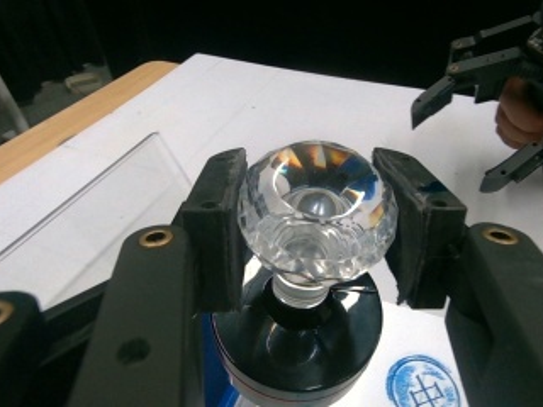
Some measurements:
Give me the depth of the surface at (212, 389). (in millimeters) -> 205 mm
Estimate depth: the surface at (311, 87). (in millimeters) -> 509 mm
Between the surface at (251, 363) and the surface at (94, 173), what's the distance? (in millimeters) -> 335 mm
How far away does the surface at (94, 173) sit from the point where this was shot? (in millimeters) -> 382 mm
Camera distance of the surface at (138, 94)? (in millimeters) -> 535 mm
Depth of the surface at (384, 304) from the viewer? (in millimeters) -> 257 mm
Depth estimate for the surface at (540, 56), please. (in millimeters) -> 239 mm
